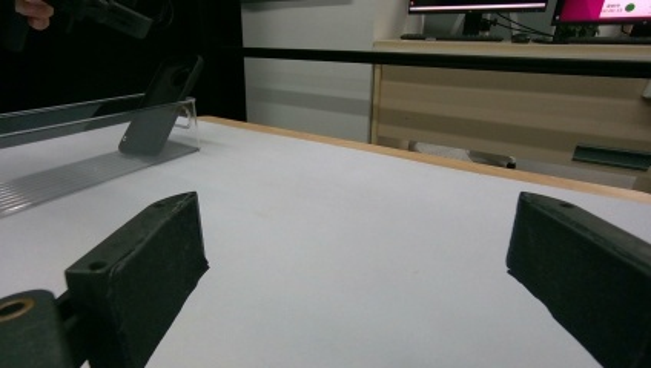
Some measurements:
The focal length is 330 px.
The depth of the phone case @ (158,108) is four hundred ten millimetres.
The tray @ (83,174) appears at a camera distance of three hundred sixty-one millimetres.
A straight line from the tray @ (83,174) to the phone case @ (158,108) would be one hundred thirteen millimetres long.
